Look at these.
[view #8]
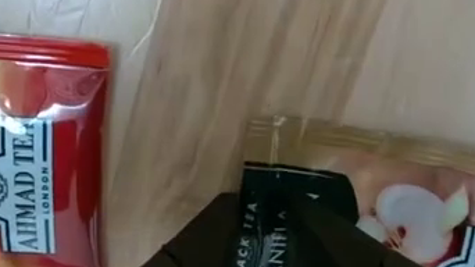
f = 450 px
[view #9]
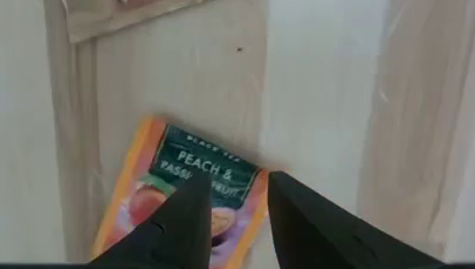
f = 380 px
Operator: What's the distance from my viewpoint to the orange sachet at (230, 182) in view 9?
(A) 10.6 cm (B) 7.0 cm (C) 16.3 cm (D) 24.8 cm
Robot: (C) 16.3 cm
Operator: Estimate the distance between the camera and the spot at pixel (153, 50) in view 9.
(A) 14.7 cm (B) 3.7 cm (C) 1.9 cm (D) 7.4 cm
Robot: (A) 14.7 cm
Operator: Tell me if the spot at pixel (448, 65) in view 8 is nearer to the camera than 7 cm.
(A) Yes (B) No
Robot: (B) No
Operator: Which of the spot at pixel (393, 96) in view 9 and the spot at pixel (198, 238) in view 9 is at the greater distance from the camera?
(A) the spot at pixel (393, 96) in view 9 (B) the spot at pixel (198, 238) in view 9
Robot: (A) the spot at pixel (393, 96) in view 9
